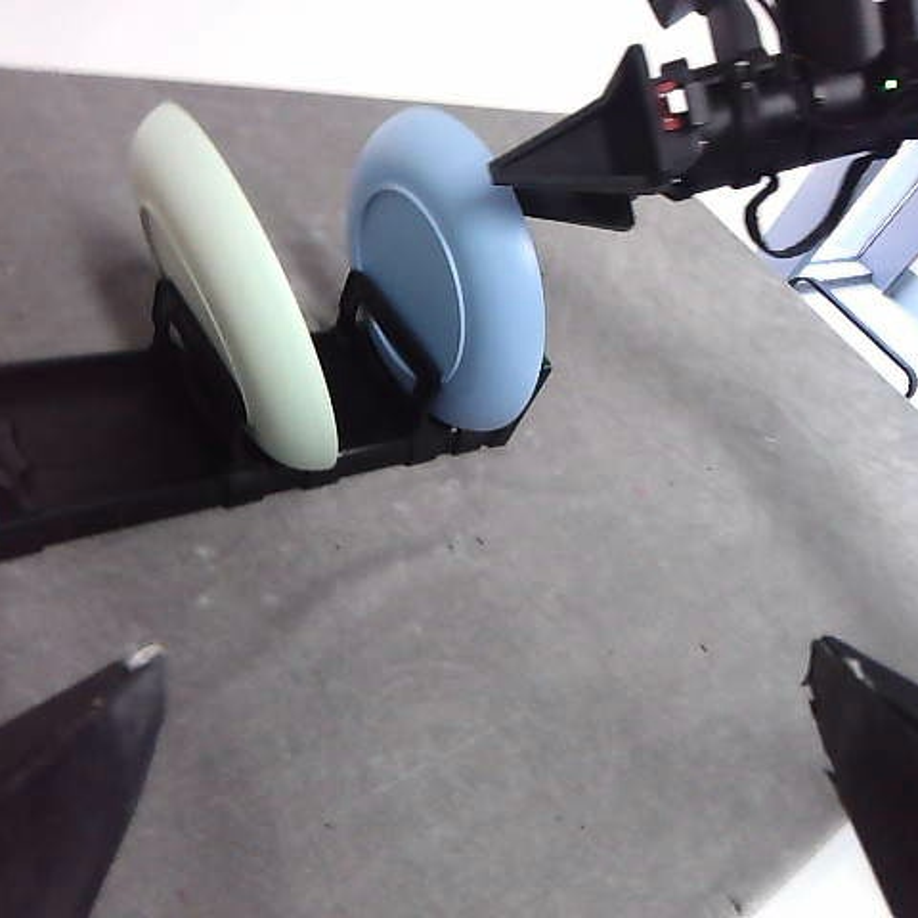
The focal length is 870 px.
### Specify the displacement of the fingertips to the blue plate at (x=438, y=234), resolved along the gripper's left-right, up-down and forward-back axes. (in millimeters) Return JSON. Use signs: + is right and down and forward.
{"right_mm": -29, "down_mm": -20, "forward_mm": 384}

### Check the distance from my fingertips to the black rack at (x=88, y=444). (in millimeters) Return JSON.
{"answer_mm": 422}

